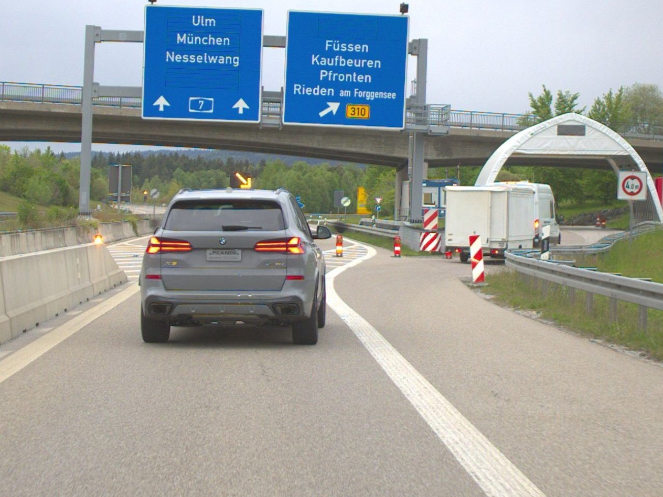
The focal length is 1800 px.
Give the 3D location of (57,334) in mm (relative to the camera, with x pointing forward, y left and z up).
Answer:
(21910, 3354, -1044)

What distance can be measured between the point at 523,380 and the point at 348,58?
2498 inches

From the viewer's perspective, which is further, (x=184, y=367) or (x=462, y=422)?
(x=184, y=367)

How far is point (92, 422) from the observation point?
1284cm

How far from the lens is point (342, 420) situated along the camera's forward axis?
1326 centimetres

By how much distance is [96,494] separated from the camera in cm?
968

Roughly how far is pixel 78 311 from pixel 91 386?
35.3ft

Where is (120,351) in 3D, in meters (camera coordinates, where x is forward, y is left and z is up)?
(19.28, 2.27, -1.10)

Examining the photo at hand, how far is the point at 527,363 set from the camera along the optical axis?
61.2ft

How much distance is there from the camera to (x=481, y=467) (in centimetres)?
1088

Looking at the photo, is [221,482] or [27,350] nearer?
[221,482]

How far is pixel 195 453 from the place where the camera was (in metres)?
11.2

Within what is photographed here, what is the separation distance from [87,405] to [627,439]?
14.2ft

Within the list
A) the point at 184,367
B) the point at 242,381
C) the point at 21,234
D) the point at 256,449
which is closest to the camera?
the point at 256,449

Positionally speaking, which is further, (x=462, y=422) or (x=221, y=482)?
(x=462, y=422)

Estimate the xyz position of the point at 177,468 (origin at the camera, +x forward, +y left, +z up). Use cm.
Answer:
(1070, 92, -131)

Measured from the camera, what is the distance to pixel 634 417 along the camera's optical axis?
1367cm

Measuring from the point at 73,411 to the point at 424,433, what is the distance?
287 centimetres

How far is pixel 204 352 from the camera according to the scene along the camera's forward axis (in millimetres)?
19414

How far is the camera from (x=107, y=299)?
30.2 meters

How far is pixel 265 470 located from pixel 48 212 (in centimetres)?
4809

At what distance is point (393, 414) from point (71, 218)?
167 ft

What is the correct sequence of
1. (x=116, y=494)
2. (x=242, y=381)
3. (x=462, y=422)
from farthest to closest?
1. (x=242, y=381)
2. (x=462, y=422)
3. (x=116, y=494)
